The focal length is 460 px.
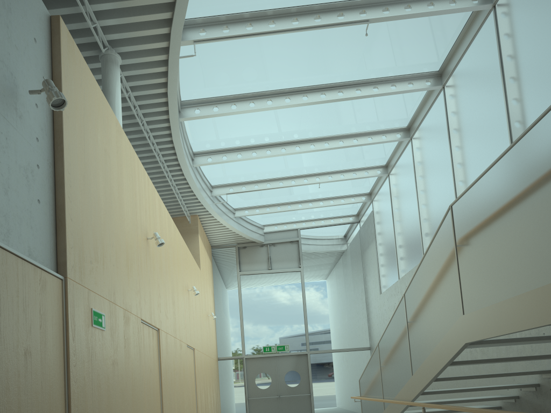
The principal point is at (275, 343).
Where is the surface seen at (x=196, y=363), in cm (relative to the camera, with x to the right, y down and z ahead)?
(-163, 42, 937)

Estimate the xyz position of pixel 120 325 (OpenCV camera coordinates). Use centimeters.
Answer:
(-153, -18, 449)

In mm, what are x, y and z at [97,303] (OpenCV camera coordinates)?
(-1520, -343, 3895)

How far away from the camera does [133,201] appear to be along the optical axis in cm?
532

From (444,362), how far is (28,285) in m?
3.61

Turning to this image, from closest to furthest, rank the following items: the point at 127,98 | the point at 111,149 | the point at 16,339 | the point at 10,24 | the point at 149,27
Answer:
1. the point at 16,339
2. the point at 10,24
3. the point at 111,149
4. the point at 149,27
5. the point at 127,98

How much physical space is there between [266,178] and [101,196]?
735 centimetres

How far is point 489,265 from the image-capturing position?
349 cm

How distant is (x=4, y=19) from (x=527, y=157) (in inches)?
133

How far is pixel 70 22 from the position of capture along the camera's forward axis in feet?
16.4

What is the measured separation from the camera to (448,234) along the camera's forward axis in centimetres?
420

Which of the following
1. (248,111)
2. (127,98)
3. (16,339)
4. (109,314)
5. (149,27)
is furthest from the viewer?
(248,111)

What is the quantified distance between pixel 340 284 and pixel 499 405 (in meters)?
8.31

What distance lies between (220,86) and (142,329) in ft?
14.2

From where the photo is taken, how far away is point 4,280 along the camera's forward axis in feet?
8.36

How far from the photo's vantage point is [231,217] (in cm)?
1242

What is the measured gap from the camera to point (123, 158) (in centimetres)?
502

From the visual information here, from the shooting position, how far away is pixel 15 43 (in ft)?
9.67

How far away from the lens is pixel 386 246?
1177 centimetres

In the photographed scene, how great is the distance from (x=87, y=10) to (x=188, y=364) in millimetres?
5451

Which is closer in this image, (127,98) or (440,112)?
(127,98)

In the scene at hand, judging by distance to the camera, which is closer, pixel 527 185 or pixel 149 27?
pixel 527 185

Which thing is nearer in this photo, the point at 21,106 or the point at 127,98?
the point at 21,106
